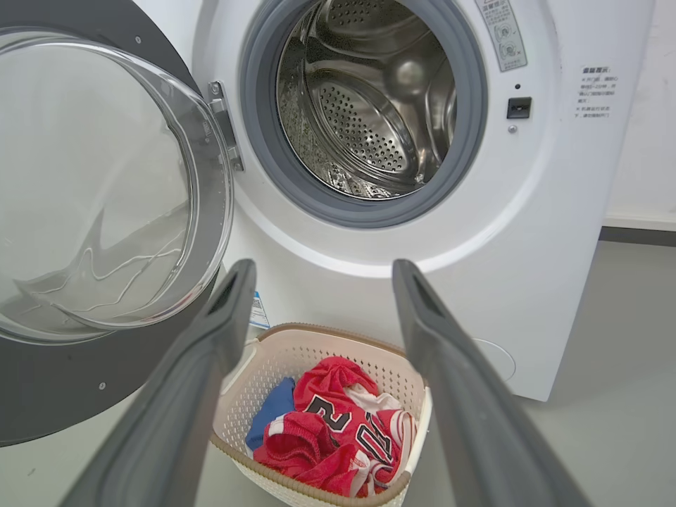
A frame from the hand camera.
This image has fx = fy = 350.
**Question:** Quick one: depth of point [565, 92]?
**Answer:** 34.1 cm.

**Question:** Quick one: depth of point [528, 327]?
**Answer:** 50.6 cm.

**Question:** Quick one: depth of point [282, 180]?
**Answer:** 56.6 cm.

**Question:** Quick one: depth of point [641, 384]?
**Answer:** 60.9 cm.

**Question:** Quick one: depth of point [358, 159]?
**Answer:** 89.5 cm.

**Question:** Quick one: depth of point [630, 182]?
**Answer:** 86.9 cm.

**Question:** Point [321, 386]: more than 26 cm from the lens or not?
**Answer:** Yep.

